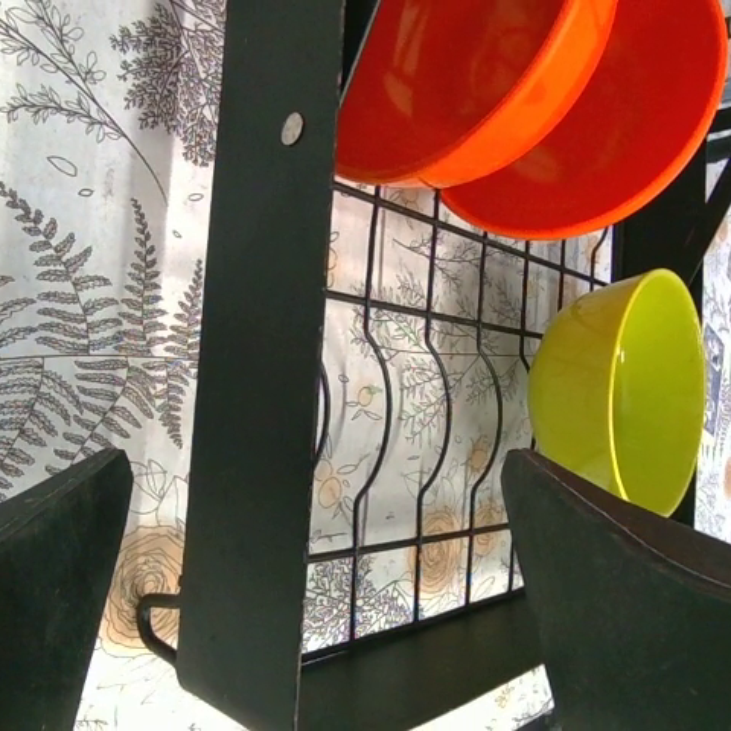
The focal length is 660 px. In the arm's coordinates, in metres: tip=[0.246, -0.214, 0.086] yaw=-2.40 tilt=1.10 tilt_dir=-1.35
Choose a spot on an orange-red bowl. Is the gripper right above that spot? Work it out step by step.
Orange-red bowl: pixel (475, 69)
Going straight down, the gripper lands at: (295, 451)
Error right in the image ≈ 0.075 m
Error up in the image ≈ 0.116 m
Image right, in the arm's axes = (cos(yaw), sin(yaw)) = (cos(-2.40), sin(-2.40)) = (-0.737, -0.675)
Image up, in the arm's axes = (-sin(yaw), cos(yaw)) = (0.675, -0.737)
Move = error right × image right + error up × image up = 0.075 × (-0.737, -0.675) + 0.116 × (0.675, -0.737) = (0.023, -0.136) m
New position = tip + move = (0.246, -0.214) + (0.023, -0.136) = (0.269, -0.350) m
Length of the move = √(0.023² + (-0.136)²) = 0.138 m
Lined up (within 0.02 m)? 0.138 ≥ 0.02, so no
